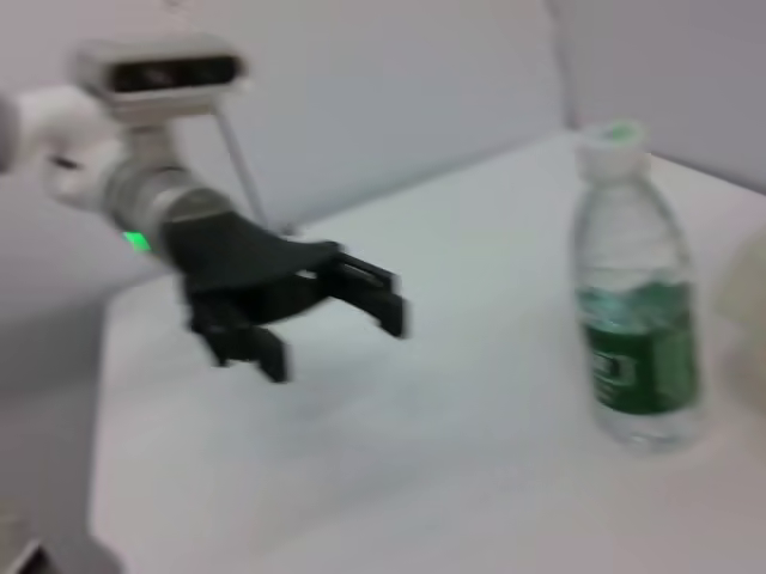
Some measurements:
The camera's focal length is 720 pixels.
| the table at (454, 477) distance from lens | 43 centimetres |
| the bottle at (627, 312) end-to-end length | 18 centimetres |
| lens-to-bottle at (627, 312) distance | 38 centimetres |
